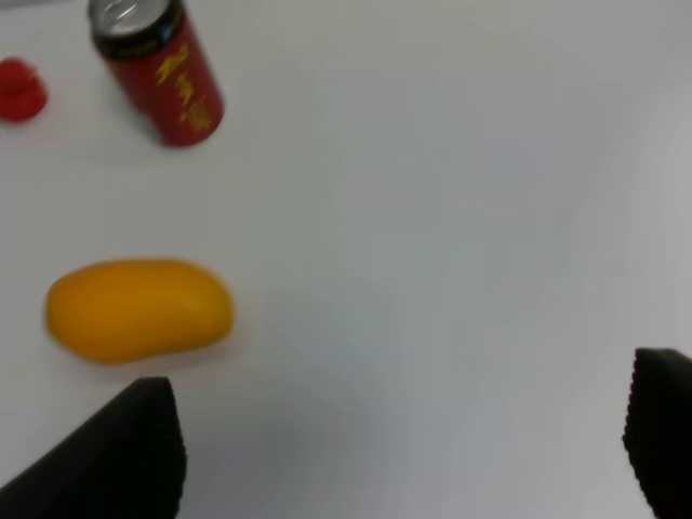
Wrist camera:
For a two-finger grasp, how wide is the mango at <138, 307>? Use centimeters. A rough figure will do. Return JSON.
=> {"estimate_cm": 6}
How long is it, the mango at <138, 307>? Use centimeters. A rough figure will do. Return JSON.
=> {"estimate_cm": 11}
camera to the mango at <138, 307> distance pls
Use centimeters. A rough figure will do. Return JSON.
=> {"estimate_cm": 38}
